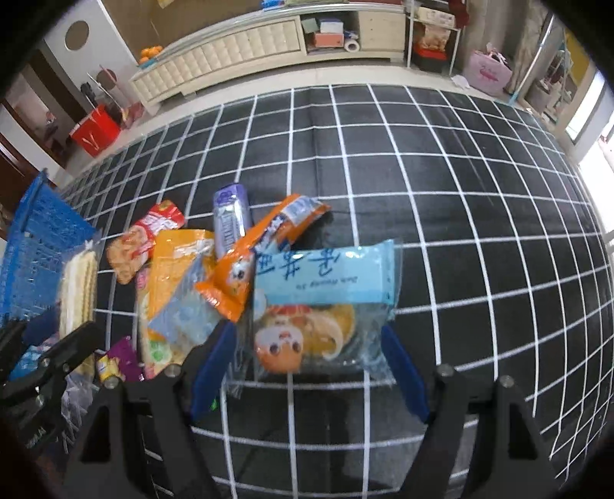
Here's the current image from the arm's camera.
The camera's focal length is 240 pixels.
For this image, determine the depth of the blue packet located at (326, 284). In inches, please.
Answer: 4.9 in.
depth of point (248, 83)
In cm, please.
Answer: 104.2 cm.
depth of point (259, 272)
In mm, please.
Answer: 128 mm.
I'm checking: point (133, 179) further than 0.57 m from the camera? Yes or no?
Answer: No.
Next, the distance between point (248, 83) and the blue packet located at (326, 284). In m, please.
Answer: 1.420 m.
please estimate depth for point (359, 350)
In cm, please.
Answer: 11.6 cm.
